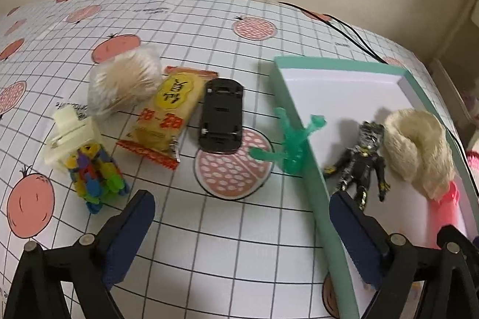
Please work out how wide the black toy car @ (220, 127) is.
1.3in or so.
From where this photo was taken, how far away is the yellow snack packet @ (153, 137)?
6.4in from the camera.
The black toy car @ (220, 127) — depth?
I'd say 6.7in.
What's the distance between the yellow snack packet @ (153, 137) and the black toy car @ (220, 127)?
About 2.1in.
